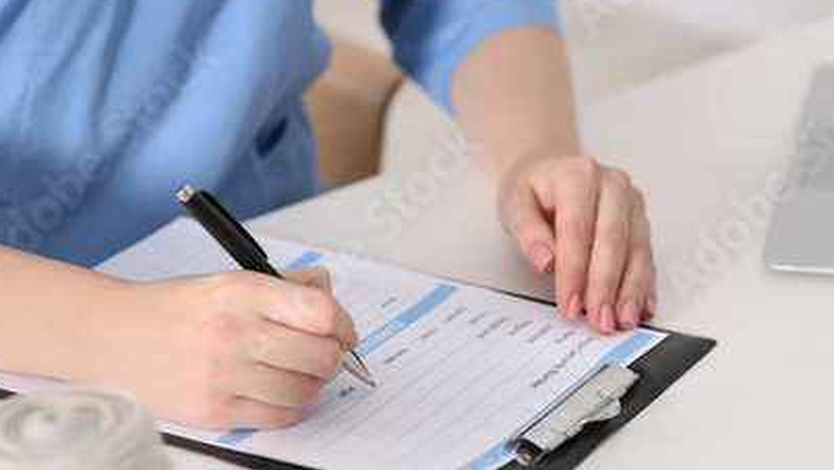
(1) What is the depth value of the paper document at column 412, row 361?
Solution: 100.5 cm.
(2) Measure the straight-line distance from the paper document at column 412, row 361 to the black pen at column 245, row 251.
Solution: 10.1 cm.
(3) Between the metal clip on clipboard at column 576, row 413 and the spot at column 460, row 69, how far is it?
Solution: 47.8 cm.
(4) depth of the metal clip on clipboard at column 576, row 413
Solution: 94.4 cm.
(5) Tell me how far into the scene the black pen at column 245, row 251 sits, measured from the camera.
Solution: 97.5 cm.
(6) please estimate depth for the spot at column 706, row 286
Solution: 109.8 cm.
